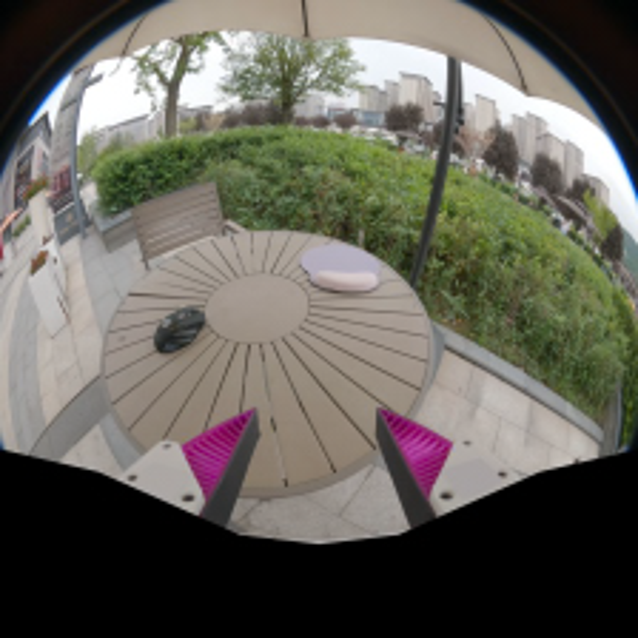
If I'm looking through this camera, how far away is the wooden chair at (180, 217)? approximately 1.048 metres
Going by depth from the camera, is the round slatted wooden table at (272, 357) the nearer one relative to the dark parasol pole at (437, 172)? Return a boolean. true
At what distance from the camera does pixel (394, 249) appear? approximately 1.723 metres
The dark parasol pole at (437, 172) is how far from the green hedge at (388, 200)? approximately 0.971 metres
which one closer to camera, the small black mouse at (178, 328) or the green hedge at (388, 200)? the small black mouse
